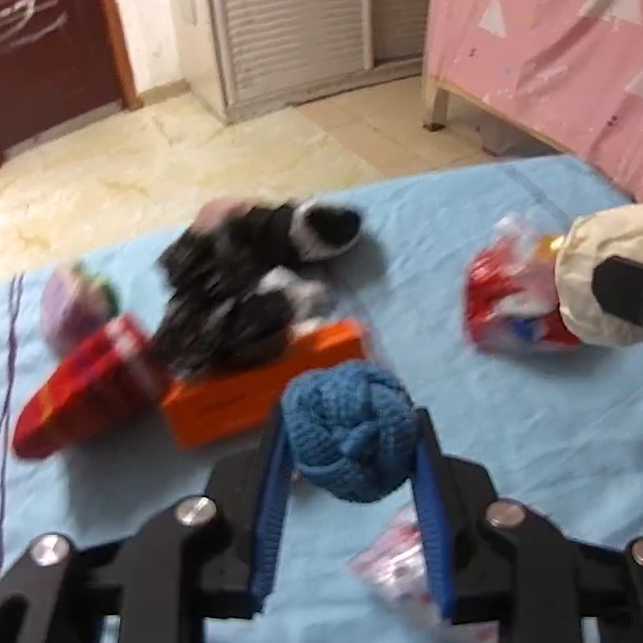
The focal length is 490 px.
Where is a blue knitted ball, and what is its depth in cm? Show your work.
Position in the image: (346, 430)
Opposite edges: (290, 448), (417, 418)
Size in pixels = √((417 - 290)² + (448 - 418)²) = 130 px
Actual size ≈ 2.9 cm
Depth = focal length × actual size / size in pixels = 490 × 2.9 / 130 = 10.9 cm
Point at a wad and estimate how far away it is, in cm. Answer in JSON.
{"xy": [582, 261], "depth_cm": 14.5}
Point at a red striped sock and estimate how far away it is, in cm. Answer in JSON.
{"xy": [85, 387], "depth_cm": 17.3}
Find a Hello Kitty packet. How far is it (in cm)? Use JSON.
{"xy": [405, 569], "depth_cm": 14.3}
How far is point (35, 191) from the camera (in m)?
1.776
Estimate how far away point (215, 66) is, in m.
1.830
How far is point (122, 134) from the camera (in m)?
2.049
